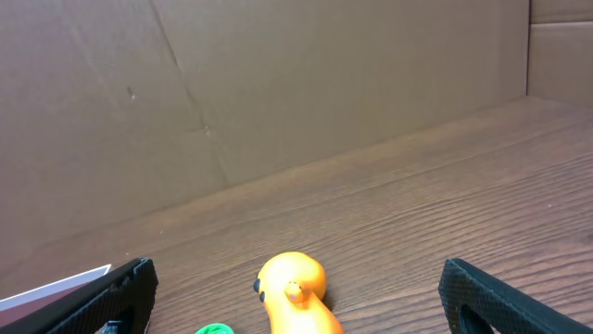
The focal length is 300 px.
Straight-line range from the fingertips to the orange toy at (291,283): 16.5 centimeters.
